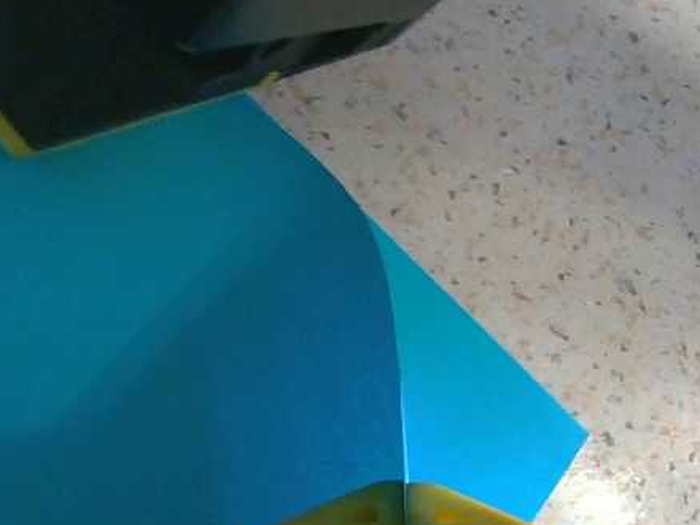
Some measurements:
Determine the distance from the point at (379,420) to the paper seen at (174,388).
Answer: 1.7 in
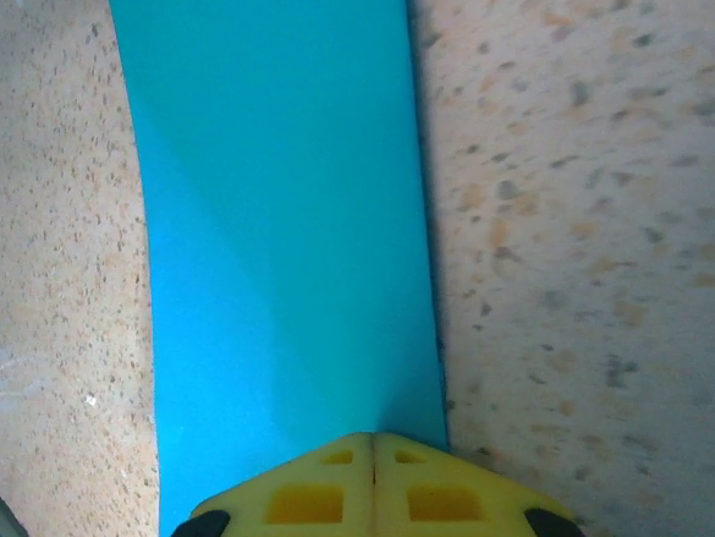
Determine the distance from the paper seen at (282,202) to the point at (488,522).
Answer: 2.9 in
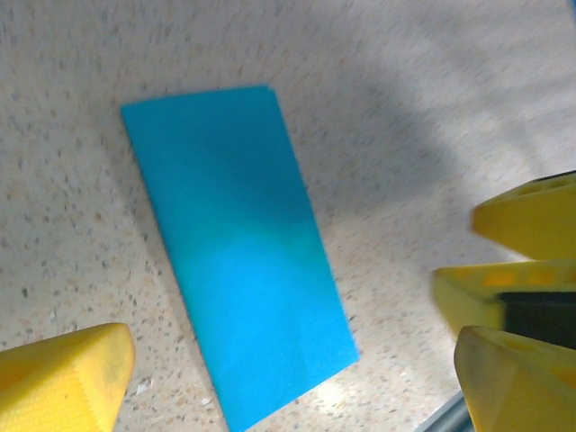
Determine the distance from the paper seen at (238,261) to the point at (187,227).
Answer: 1.4 in
